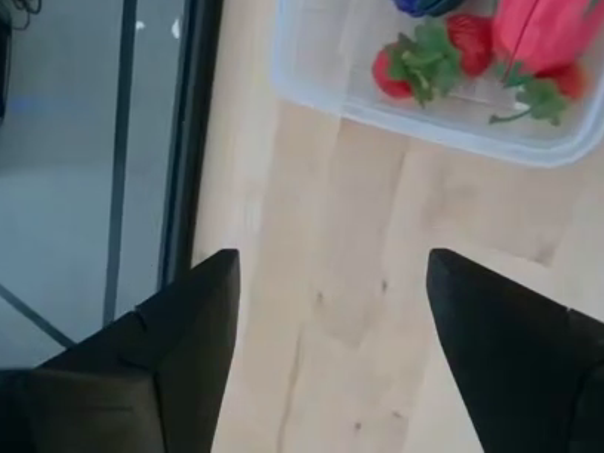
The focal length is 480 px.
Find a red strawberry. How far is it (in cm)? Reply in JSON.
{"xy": [470, 28], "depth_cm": 23.2}
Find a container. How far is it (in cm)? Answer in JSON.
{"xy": [341, 18], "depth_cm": 29.6}
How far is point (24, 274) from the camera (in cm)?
236.5
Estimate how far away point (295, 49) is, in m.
0.274
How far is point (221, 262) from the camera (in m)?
0.096
